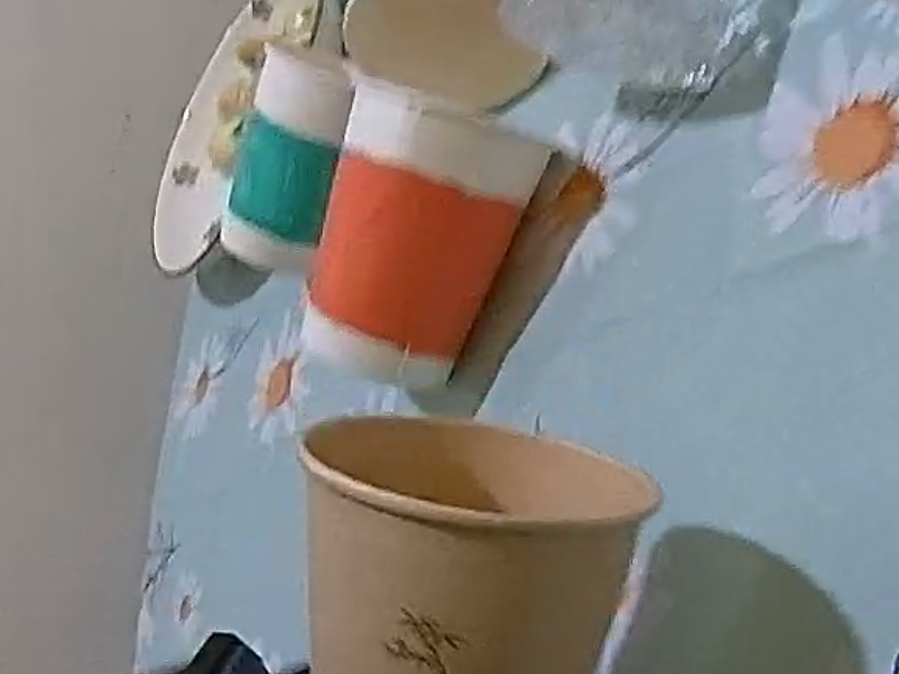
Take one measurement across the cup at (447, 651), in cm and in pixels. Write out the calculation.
Real size: about 5.4 cm
Edges: (312, 655), (602, 647)
Size in the image = sqrt((602 - 312)^2 + (655 - 647)^2) = 290 px
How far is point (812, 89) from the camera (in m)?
0.25
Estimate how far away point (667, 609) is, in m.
0.24
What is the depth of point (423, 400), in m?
0.35
